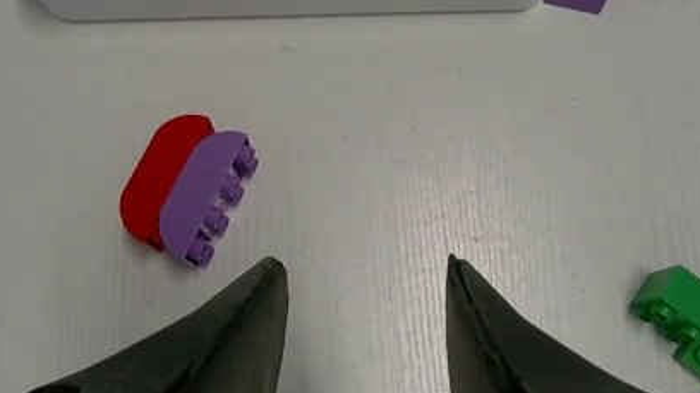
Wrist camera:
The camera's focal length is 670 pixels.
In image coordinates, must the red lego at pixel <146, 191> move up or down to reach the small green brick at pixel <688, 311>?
Down.

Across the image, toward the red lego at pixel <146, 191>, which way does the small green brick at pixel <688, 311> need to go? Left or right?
Left.

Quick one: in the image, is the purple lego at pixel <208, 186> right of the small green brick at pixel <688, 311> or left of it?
Left.

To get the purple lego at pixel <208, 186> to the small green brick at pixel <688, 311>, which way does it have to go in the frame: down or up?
Down.

